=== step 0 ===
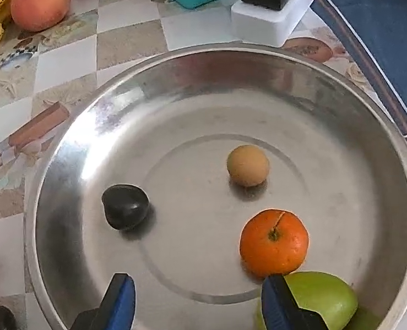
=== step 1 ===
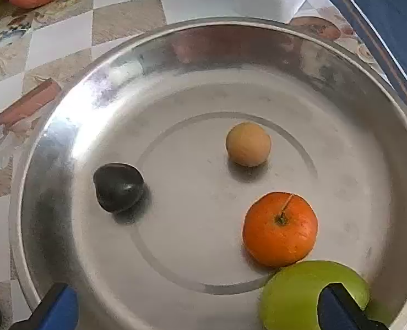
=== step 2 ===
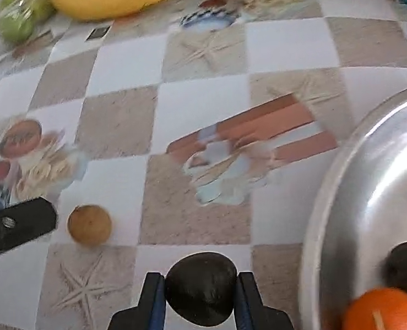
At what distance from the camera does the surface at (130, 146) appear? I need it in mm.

229

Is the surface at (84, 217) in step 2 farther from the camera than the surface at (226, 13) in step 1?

no

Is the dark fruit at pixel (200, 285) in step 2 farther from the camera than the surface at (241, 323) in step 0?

no

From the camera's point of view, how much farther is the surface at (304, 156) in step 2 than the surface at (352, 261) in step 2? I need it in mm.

43

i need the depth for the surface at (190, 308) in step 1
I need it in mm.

164

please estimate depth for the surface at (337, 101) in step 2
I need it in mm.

206

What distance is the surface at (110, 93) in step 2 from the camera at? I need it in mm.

260

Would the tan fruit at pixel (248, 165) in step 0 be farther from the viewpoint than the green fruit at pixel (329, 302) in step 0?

yes

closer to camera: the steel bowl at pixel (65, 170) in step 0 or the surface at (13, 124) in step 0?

steel bowl at pixel (65, 170) in step 0

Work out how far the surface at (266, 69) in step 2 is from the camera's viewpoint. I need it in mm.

234

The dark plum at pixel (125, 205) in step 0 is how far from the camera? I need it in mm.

196

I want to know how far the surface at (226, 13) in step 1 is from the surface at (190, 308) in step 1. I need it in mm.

239

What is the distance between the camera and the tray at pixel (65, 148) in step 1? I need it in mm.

201

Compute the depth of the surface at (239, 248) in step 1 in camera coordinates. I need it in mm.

178

